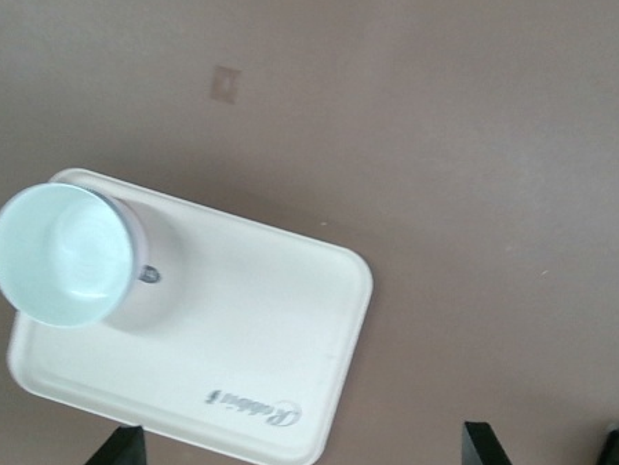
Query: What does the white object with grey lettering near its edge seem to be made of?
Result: Probably plastic
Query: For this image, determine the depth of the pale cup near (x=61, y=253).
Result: 49.0 cm.
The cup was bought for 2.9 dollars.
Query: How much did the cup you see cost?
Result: The cup cost 2.9 dollars.
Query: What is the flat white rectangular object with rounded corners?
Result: It is a tray.
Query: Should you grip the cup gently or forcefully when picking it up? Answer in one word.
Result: Gently
